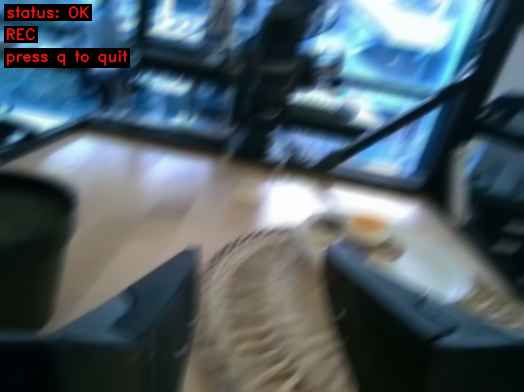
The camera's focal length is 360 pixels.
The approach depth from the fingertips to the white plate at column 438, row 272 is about 28.5 cm.
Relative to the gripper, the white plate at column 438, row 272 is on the right.
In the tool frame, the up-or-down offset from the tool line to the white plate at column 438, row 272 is 17.4 cm down.
